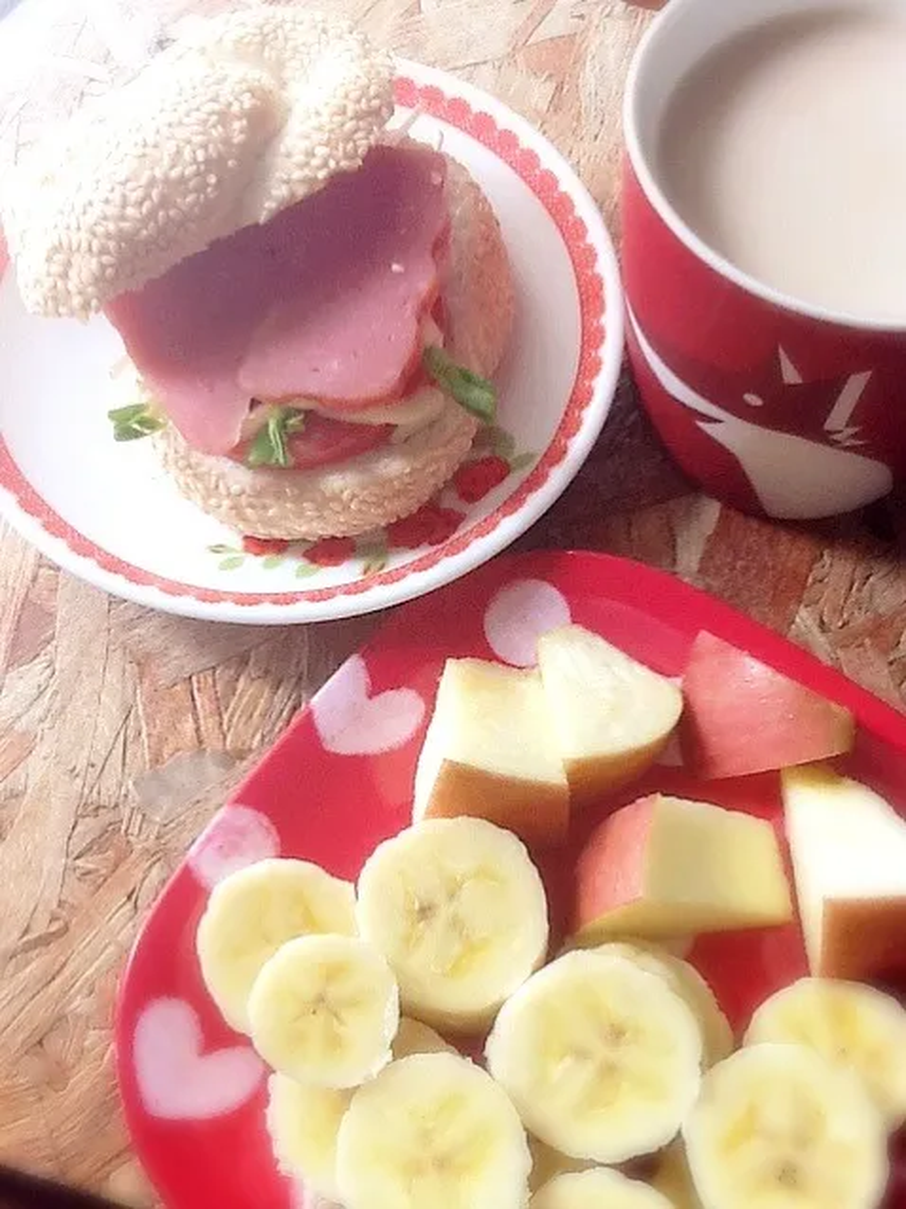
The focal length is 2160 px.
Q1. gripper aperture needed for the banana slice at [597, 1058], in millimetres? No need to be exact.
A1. 33

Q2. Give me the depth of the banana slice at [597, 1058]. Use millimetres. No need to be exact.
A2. 359

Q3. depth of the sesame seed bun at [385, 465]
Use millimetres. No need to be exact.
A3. 397

